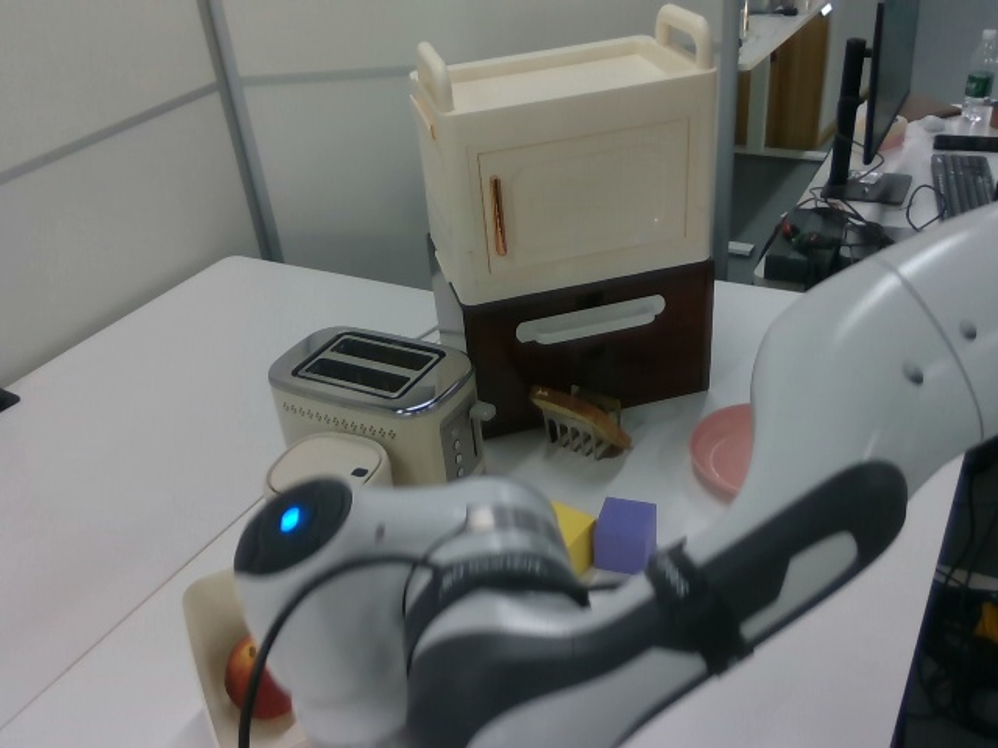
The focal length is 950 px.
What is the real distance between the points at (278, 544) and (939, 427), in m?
0.325
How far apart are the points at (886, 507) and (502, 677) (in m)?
0.190
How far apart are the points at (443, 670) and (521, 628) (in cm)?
4.0
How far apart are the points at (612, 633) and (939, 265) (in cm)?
23.4
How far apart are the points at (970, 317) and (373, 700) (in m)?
0.359
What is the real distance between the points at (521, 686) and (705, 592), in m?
0.091
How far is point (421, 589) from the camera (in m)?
0.485
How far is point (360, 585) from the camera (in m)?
0.480
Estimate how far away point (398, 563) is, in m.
0.495
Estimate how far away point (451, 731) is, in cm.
42.1
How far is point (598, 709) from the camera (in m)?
0.423
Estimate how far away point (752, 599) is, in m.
0.426
